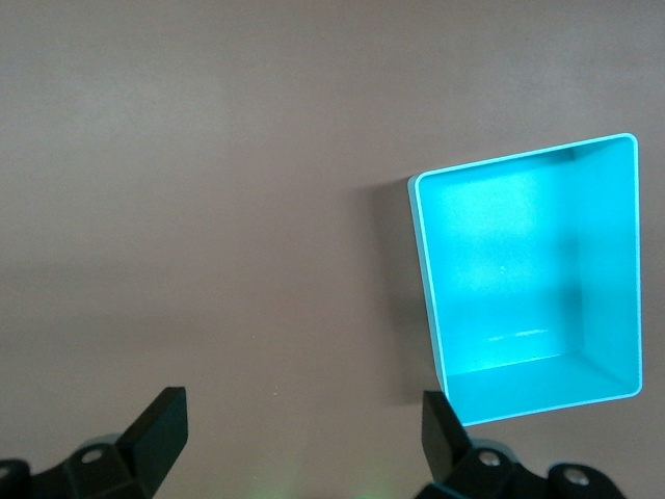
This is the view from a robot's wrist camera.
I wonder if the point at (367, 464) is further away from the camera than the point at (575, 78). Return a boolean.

true

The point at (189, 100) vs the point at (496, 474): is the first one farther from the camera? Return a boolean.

true

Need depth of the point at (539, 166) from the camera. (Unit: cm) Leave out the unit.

52.9

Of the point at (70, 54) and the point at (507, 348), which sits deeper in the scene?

point at (507, 348)

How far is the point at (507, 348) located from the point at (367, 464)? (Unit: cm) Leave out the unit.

28.4

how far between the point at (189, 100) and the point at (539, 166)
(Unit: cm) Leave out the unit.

46.1

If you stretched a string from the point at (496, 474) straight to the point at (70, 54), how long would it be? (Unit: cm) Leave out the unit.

61.2

